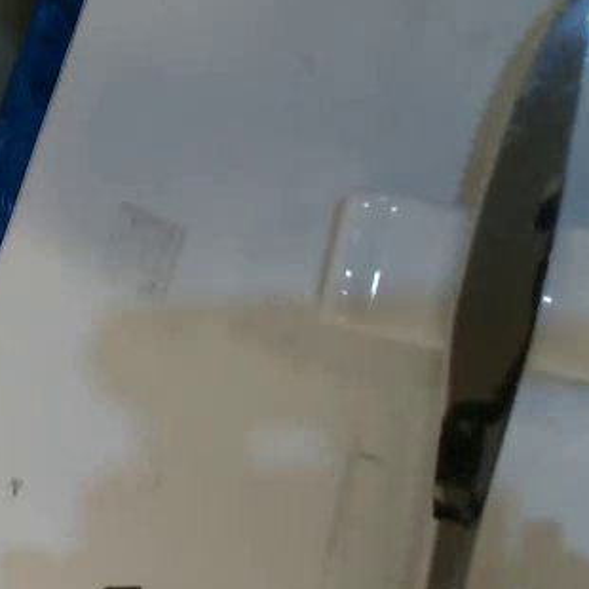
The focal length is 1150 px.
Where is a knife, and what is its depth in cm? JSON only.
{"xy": [517, 215], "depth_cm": 23.5}
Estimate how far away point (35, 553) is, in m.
0.298
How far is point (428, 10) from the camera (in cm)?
26.1
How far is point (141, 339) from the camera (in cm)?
28.6
